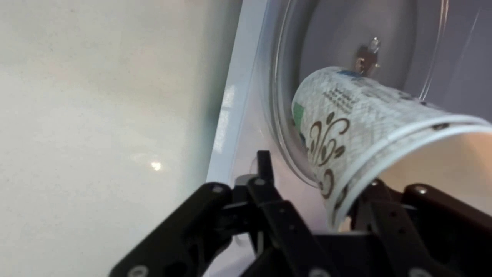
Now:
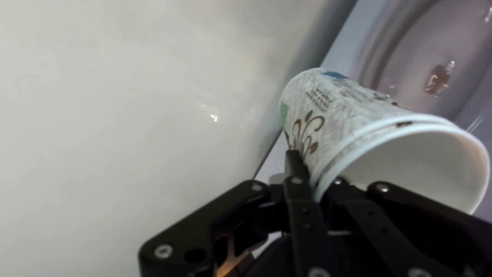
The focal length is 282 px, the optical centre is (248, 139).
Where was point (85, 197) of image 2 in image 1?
out of view
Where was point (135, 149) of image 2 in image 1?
[11, 259]
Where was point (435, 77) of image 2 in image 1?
[363, 59]
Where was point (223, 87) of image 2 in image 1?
[112, 143]
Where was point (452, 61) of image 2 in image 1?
[375, 38]
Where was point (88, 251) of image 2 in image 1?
out of view
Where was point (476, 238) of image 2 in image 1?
on the gripper
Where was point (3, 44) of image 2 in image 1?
out of view
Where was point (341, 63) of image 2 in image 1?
[247, 75]
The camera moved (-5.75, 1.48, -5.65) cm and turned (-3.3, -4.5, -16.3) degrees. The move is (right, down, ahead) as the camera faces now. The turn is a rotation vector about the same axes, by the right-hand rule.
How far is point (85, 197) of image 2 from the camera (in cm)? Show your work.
Same point in image 1: out of view, so can't triangulate
Depth ≈ 27.7 cm
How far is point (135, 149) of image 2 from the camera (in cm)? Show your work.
Same point in image 1: (11, 259)
Lens distortion: small
Corrected for the turn = (11, 259) rotated by (3.3, 4.5, 16.3) degrees = (30, 171)
Parallax in x = 30 − 135 = -105 px
Pixels from centre = 30 − 248 = -218 px
Depth = (focal length × move right − pixels from centre × move ahead) / parallax = (282 × (-5.75) − (-218) × (-5.65)) / (-105) = (-1621.5 − 1231.7) / (-105) = -2853.2 / (-105) = 27.2 cm
